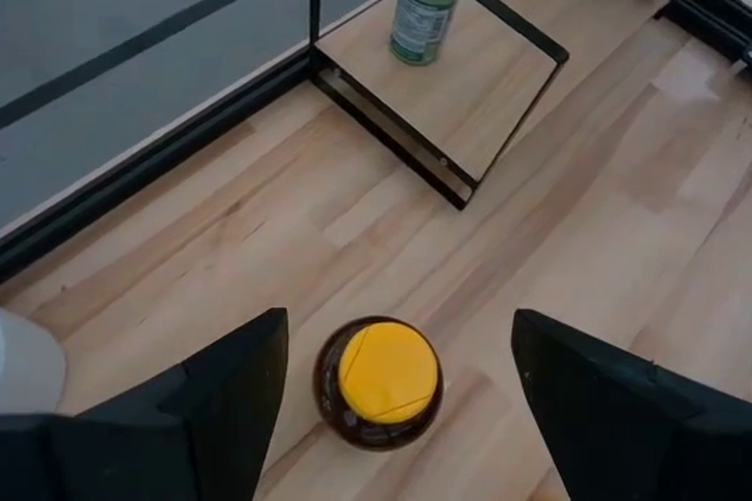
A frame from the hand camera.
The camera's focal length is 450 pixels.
[INFO] forward gap from the jaw tips along the tool axis to the amber yellow-capped bottle at (378, 386): 8.0 cm.
[INFO] Wrist image vertical direction from the gripper's centerline for the amber yellow-capped bottle at (378, 386): Down.
[INFO] the amber yellow-capped bottle at (378, 386) horizontal offset from tool tip: 0.5 cm left.
